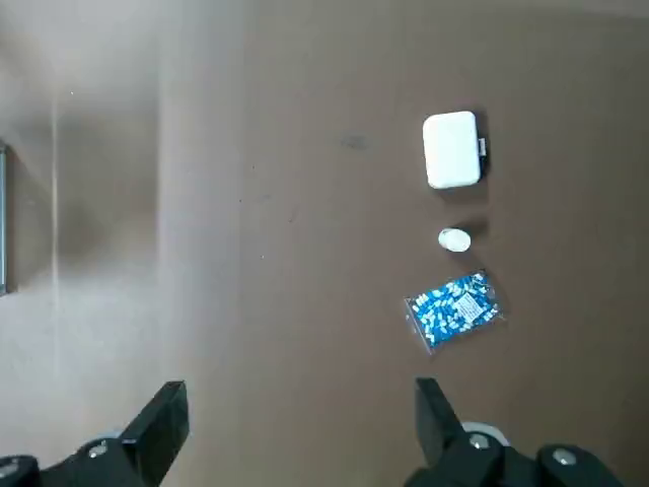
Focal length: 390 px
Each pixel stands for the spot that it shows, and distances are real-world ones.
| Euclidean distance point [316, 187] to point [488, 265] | 30 cm |
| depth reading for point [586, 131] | 61 cm |
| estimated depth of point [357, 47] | 59 cm |
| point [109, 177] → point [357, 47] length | 43 cm |
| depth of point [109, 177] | 61 cm |
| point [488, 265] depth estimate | 63 cm |
